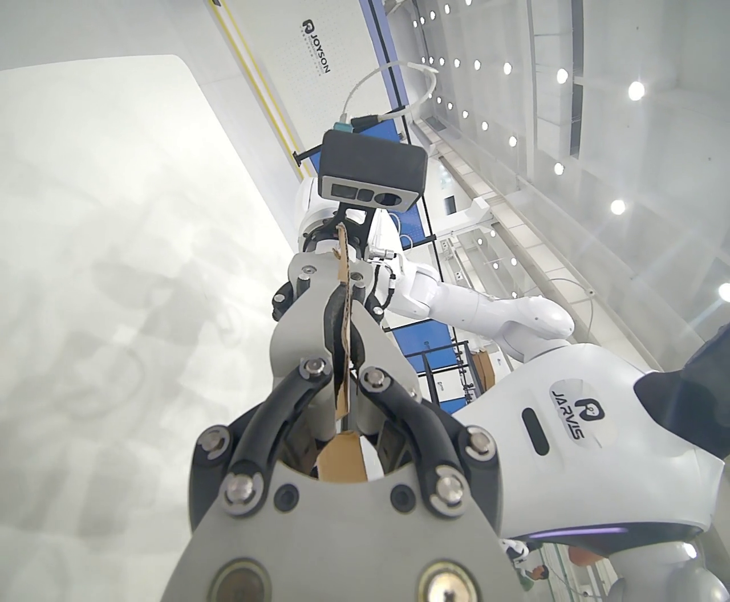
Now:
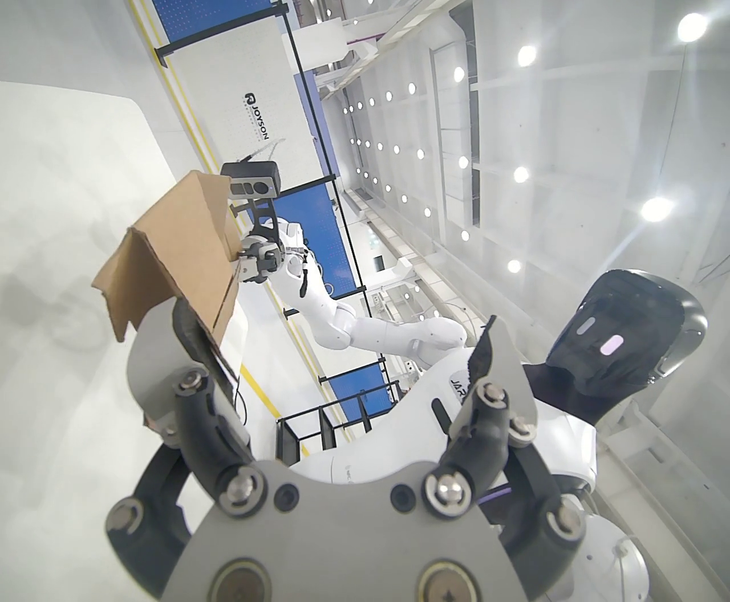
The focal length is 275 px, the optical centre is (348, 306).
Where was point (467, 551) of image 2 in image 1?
on the gripper
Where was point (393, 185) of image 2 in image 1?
[472, 110]
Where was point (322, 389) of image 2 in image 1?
[385, 339]
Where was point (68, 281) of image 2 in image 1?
[128, 298]
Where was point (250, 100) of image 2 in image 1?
[308, 28]
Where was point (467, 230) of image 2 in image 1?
[562, 162]
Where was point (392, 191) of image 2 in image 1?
[469, 118]
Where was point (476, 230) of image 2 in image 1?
[574, 161]
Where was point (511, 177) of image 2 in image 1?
[623, 93]
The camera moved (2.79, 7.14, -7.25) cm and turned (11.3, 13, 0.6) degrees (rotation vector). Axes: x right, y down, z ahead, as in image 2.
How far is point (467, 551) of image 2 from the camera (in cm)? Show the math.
Same point in image 1: it moves with the camera, so can't triangulate
Estimated depth ≈ 4.8 cm
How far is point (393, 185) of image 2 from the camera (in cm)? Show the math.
Same point in image 1: (472, 110)
Lens distortion: too large to triangulate
Estimated depth ≈ 647.2 cm
